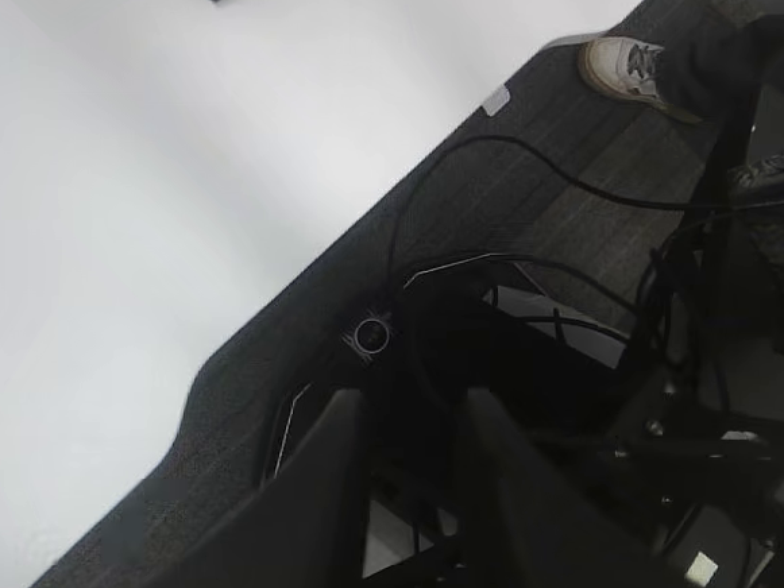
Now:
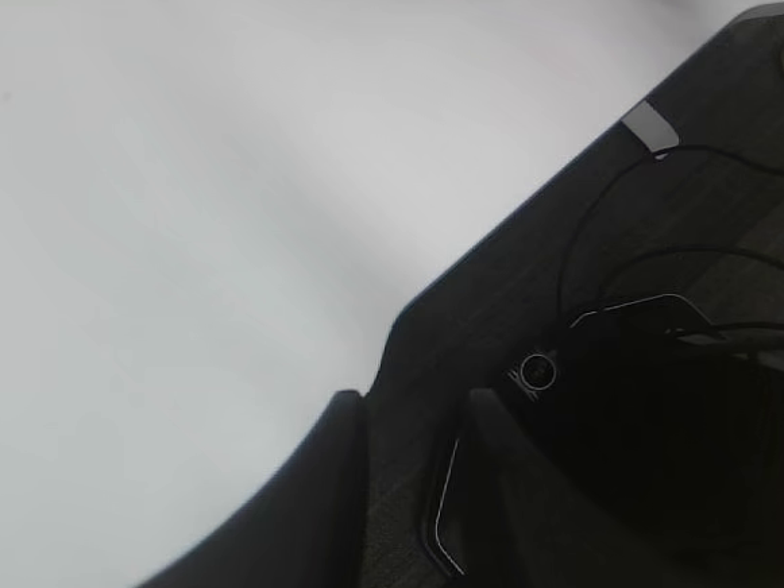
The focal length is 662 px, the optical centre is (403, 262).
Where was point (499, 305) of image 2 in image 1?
[337, 264]
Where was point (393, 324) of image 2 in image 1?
[196, 381]
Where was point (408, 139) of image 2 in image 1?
[207, 178]
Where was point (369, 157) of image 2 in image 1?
[163, 198]
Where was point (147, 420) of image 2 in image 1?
out of view
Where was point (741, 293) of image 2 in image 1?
[558, 245]
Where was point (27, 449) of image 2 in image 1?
out of view
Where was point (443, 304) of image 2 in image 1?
hidden
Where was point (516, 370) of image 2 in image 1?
[350, 334]
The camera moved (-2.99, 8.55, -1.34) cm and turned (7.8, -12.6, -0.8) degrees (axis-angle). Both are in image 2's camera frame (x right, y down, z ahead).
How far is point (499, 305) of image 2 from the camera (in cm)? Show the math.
Same point in image 1: (337, 264)
Lens distortion: small
With the camera's turn undone = (337, 264) rotated by (-7.8, 12.6, 0.8) degrees = (483, 355)
Parallax in y = 355 - 305 = 50 px
Pixels from centre = 355 - 262 = 93 px
Depth = (focal length · move down - pixels from centre · move ahead) / parallax = (662 · 8.55 - 93 · (-1.34)) / 50 = (5660.1 - (-124.62)) / 50 = 5784.72 / 50 = 115.7 cm
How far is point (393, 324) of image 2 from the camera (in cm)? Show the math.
Same point in image 1: (196, 381)
Lens distortion: small
With the camera's turn undone = (196, 381) rotated by (-7.8, 12.6, 0.8) degrees = (342, 468)
Parallax in y = 468 - 324 = 144 px
Pixels from centre = 468 - 262 = 206 px
Depth = (focal length · move down - pixels from centre · move ahead) / parallax = (662 · 8.55 - 206 · (-1.34)) / 144 = (5660.1 - (-276.04)) / 144 = 5936.14 / 144 = 41.2 cm
